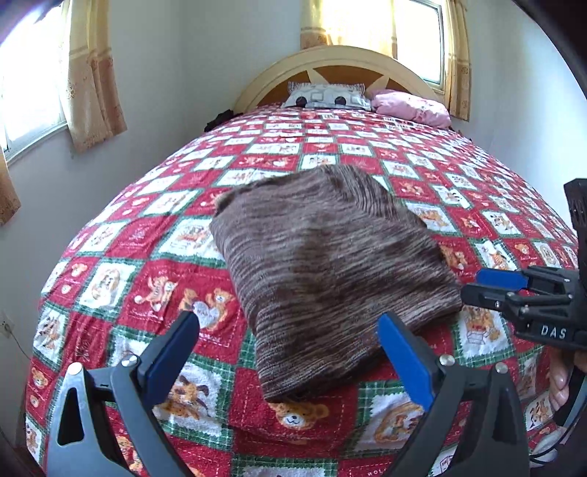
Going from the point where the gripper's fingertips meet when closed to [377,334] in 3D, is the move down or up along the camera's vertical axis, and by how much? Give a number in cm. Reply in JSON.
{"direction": "down", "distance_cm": 2.8}

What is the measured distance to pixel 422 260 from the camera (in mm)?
187

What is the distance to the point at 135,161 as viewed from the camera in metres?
1.165

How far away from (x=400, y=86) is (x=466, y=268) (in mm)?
1860

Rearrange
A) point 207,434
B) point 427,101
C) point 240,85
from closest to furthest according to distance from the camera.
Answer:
point 207,434 < point 427,101 < point 240,85

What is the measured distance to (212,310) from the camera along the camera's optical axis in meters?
0.195

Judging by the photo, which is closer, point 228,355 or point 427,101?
point 228,355

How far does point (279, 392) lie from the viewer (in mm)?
117

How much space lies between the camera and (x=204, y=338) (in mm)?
171

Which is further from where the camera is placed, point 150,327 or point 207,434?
point 150,327

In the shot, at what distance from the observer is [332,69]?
1.315m

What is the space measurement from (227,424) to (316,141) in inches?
25.25

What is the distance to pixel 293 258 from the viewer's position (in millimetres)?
175

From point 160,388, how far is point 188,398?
4.10 inches

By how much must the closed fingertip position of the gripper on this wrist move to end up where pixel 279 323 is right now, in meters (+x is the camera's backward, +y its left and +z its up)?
(-0.008, 0.004, -0.012)

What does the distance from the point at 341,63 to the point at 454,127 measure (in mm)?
1165

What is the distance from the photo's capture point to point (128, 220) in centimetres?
31.5

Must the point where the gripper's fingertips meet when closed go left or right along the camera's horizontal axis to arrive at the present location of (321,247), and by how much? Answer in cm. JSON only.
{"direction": "right", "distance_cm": 3.2}

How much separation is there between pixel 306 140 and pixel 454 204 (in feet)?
1.416

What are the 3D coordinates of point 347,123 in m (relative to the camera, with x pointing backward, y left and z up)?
(-0.824, -0.260, 0.539)

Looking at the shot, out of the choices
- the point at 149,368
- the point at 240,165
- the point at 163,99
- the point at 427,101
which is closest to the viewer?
the point at 149,368

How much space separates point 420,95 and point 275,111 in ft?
4.114

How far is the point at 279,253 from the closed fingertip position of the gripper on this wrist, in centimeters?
5.7

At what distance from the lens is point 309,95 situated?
1.289 metres

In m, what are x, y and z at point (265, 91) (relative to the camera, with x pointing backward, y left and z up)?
(-1.513, 0.177, 1.310)

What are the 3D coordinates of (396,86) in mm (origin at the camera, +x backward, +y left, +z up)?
(-1293, -885, 1325)

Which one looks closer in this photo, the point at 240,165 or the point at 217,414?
the point at 217,414
